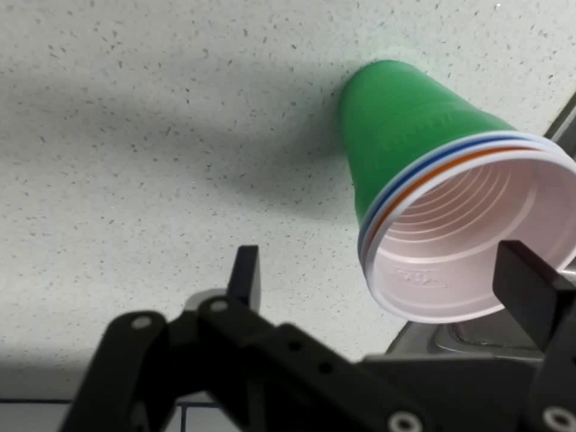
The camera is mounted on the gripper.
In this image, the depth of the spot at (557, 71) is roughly 270mm.
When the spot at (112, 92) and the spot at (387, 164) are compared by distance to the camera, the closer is the spot at (387, 164).
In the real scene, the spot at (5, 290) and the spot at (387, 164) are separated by 322mm, point to point.
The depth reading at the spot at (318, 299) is 391mm.
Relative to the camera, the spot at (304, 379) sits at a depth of 82mm.
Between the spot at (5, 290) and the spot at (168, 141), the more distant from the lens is the spot at (5, 290).
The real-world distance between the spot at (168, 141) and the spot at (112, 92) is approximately 42mm.
